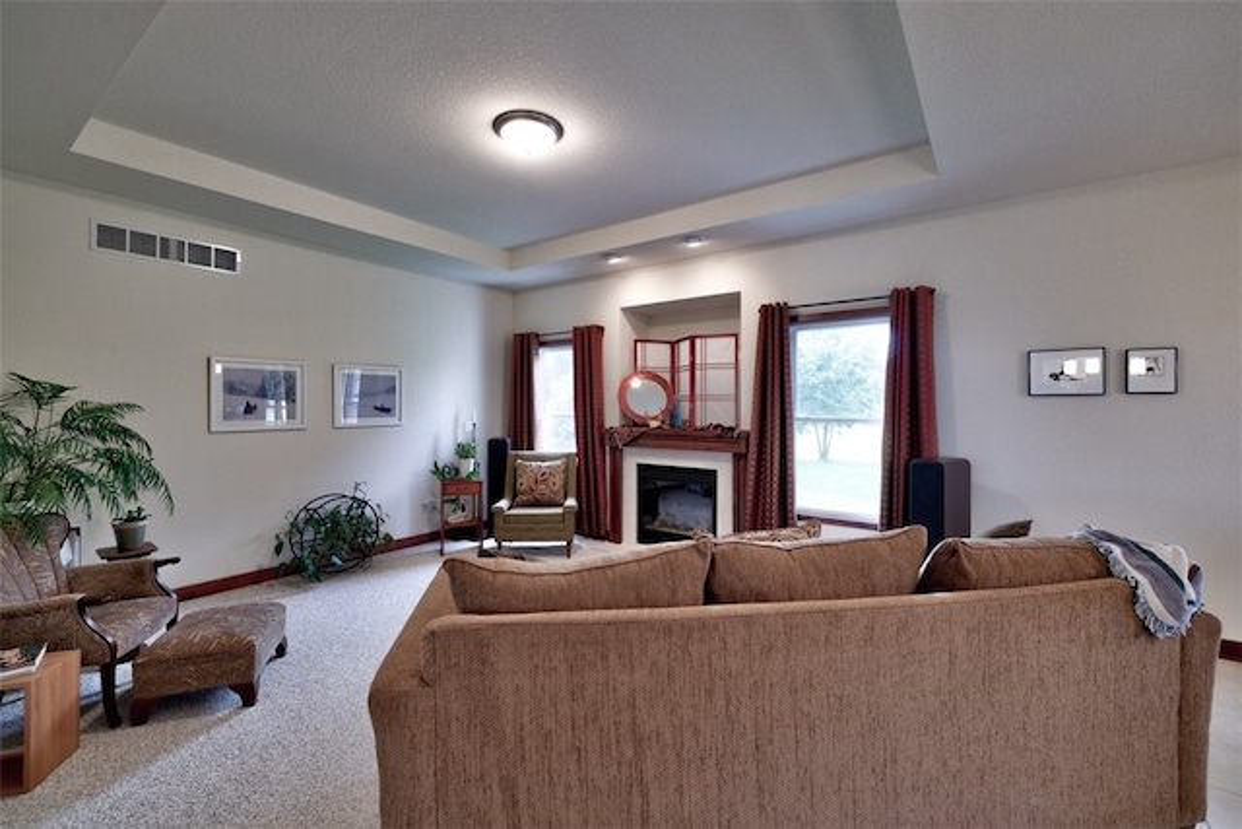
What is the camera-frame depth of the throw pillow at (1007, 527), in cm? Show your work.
Opposite edges: (982, 534), (1031, 526)
Real size across the view ≈ 19.0 cm
Apparent size = sqrt((1031 - 982)^2 + (534 - 526)^2) = 50 px
Focal length ≈ 540 px
Depth = focal length * real size / apparent size = 540 * 19.0 / 50 = 205.2 cm
